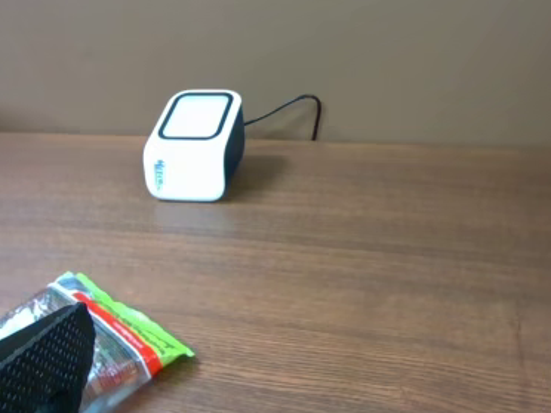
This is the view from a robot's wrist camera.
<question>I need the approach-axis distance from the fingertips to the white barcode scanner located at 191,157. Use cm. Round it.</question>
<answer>37 centimetres</answer>
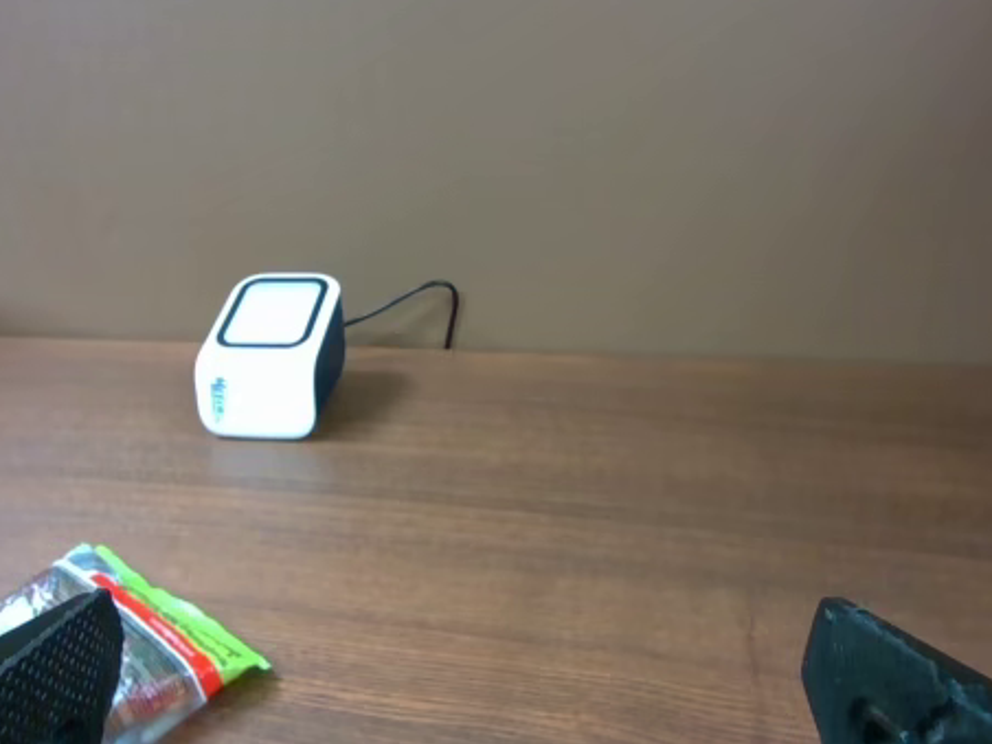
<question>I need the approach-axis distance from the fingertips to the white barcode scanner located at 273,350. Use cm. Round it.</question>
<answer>39 centimetres</answer>
